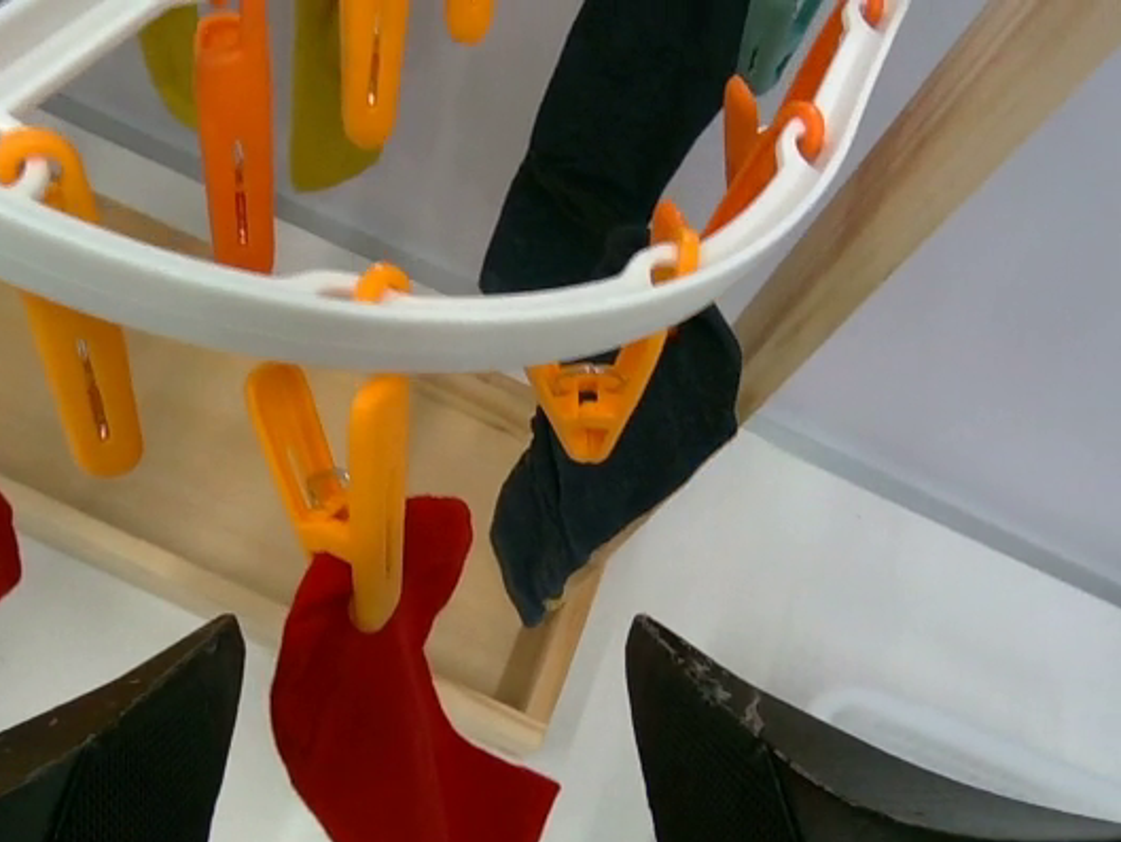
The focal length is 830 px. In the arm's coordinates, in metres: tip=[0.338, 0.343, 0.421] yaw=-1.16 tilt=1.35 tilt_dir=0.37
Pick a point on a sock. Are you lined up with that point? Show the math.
Sock: at (435, 821)
Spot straight below the gripper: (400, 690)
Error right in the picture ≈ 0.015 m
Error up in the picture ≈ -0.022 m
Picture right, in the arm's axes = (cos(yaw), sin(yaw)) = (cos(-1.16), sin(-1.16)) = (0.399, -0.917)
Picture up, in the arm's axes = (-sin(yaw), cos(yaw)) = (0.917, 0.399)
Move = error right × picture right + error up × picture up = 0.015 × (0.399, -0.917) + (-0.022) × (0.917, 0.399) = (-0.014, -0.023) m
New position = tip + move = (0.338, 0.343) + (-0.014, -0.023) = (0.324, 0.320) m
Distance to move = √((-0.014)² + (-0.023)²) = 0.027 m
Lined up (within 0.02 m)? 0.027 ≥ 0.02, so no
